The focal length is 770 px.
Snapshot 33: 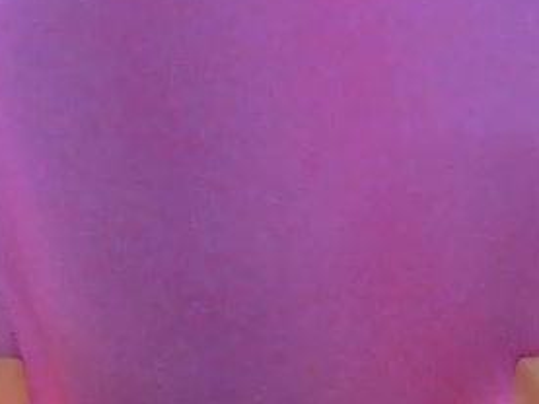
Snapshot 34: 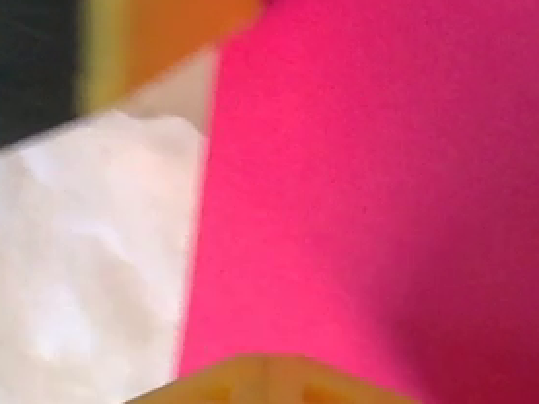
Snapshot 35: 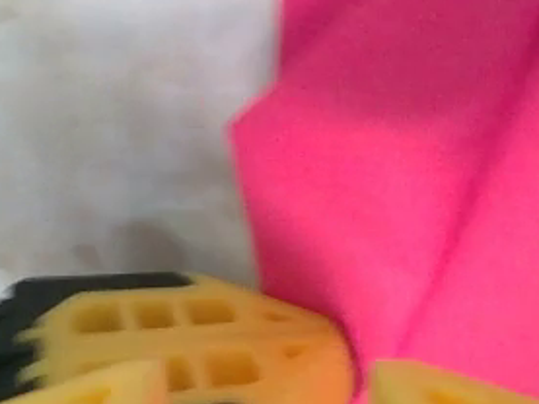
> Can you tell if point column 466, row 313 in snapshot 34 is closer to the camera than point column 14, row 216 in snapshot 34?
Yep.
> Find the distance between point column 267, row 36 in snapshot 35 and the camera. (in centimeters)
Roughly 16.1cm.
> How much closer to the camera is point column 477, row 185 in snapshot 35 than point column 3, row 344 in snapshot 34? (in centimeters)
4.4cm.
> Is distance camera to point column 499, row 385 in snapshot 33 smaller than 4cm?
Nope.
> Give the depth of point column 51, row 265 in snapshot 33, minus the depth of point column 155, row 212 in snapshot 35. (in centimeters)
-11.1cm.
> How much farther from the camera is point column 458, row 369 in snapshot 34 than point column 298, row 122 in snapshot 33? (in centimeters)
3.7cm.
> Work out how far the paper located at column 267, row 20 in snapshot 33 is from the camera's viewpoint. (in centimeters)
Roughly 7.3cm.
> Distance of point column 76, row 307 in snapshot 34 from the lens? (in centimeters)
Roughly 16.8cm.
